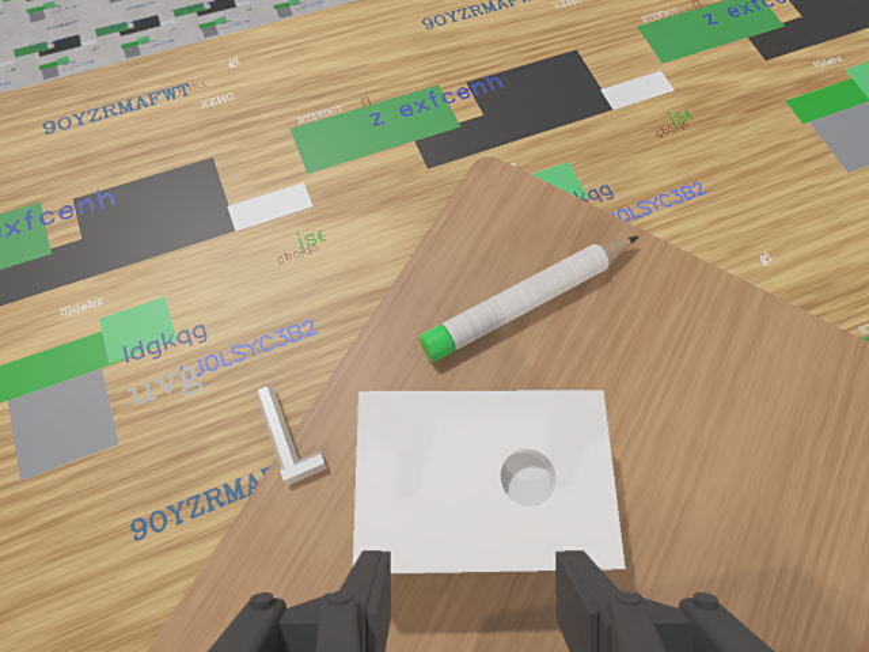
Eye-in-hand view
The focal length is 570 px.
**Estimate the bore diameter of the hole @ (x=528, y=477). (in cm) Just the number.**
2

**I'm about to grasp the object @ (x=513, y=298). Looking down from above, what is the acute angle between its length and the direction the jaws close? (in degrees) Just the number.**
30

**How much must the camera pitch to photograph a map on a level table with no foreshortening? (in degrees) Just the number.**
21

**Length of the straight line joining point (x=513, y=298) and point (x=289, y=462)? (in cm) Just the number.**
11

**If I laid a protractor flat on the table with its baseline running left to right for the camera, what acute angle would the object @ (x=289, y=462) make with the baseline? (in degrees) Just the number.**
66

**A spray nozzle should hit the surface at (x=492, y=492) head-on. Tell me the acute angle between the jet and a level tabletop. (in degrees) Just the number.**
90

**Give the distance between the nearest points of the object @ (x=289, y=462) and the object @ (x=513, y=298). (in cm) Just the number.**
6

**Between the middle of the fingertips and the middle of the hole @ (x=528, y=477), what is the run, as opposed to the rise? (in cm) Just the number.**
4

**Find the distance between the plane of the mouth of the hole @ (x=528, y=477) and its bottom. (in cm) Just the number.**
1

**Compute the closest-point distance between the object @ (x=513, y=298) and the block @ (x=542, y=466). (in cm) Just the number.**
2

